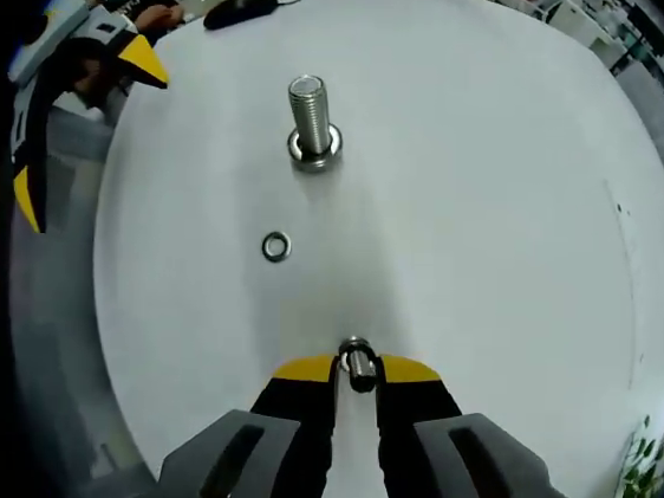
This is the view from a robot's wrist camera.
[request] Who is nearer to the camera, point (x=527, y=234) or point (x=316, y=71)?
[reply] point (x=527, y=234)
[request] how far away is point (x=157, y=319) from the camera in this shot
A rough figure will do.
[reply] 15 cm
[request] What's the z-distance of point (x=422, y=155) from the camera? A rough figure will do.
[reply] 16 cm
